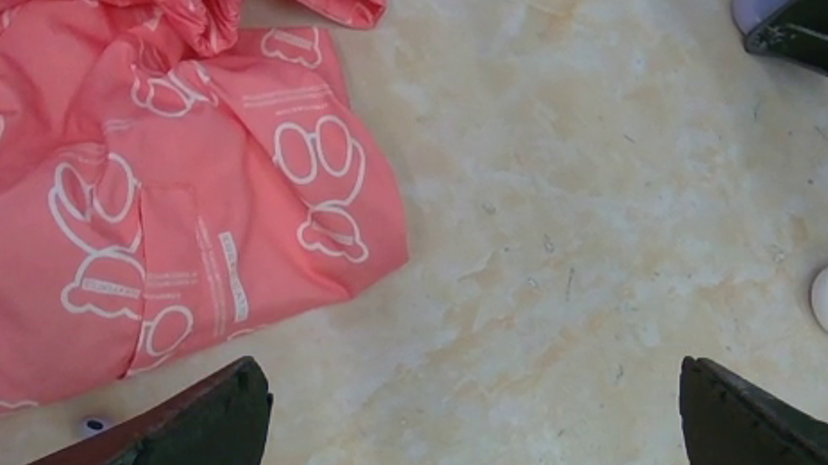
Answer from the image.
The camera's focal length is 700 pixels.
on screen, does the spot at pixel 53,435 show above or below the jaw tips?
Below.

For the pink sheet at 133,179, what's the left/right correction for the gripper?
Left: 128 mm.

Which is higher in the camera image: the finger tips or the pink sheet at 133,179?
The pink sheet at 133,179.

